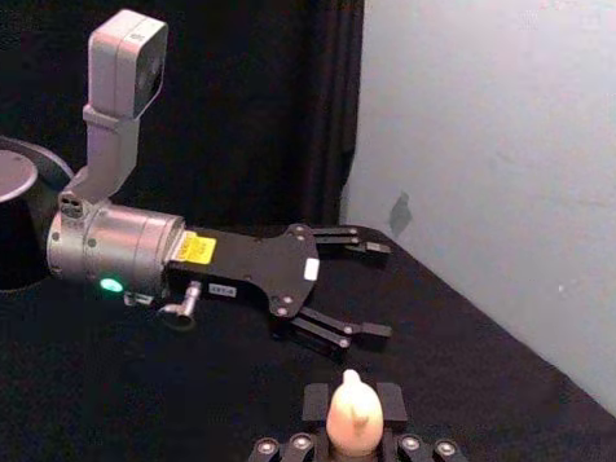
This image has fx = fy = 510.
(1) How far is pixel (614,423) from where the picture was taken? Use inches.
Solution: Pixel (614,423) sits about 16in away.
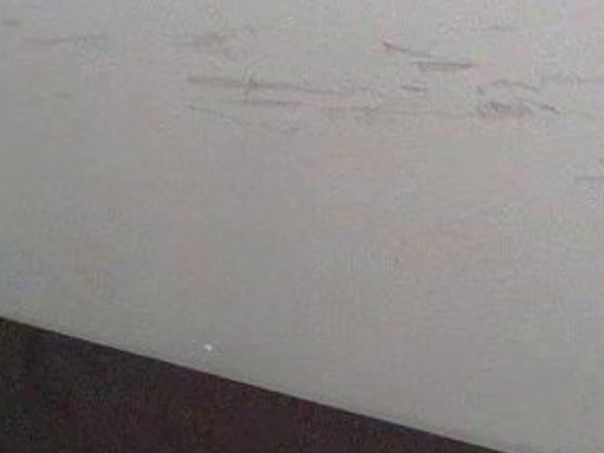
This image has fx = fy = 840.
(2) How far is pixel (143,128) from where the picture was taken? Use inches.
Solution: Pixel (143,128) sits about 17in away.
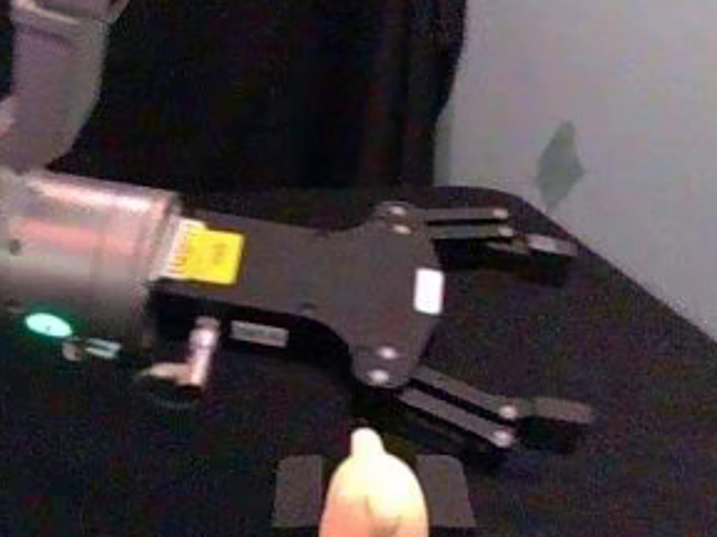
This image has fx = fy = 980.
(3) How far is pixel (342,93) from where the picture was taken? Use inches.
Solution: Pixel (342,93) sits about 39in away.
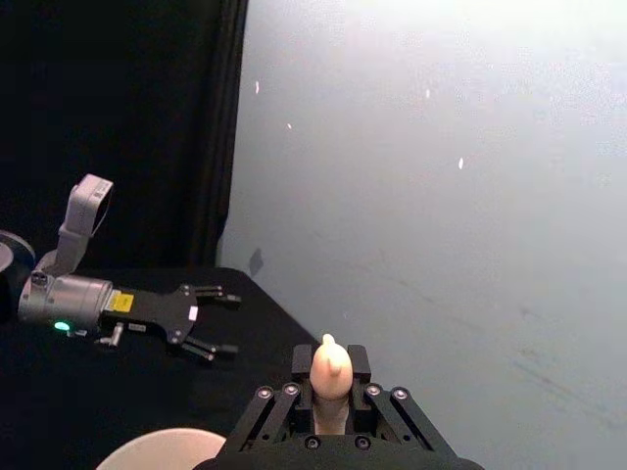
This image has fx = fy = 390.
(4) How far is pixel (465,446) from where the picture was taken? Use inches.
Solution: Pixel (465,446) sits about 18in away.
